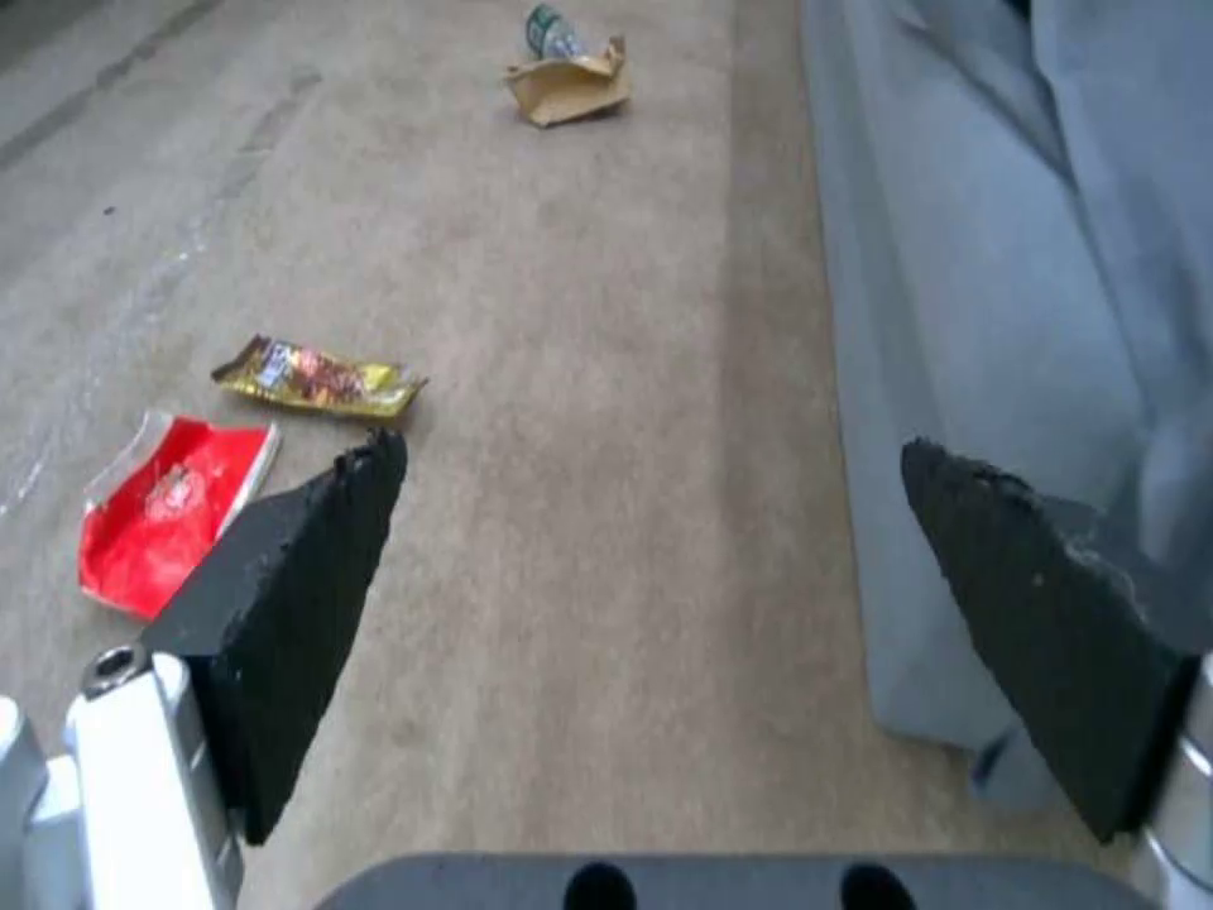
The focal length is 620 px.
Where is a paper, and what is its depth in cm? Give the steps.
Position in the image: (579, 86)
Opposite edges: (517, 100), (625, 69)
Size in pixels = sqrt((625 - 517)**2 + (100 - 69)**2) = 112 px
Real size ~ 15.9 cm
Distance = focal length * real size / size in pixels = 620 * 15.9 / 112 = 88.0 cm
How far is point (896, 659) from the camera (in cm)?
39.6
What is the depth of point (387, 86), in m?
0.955
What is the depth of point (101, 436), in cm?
56.1
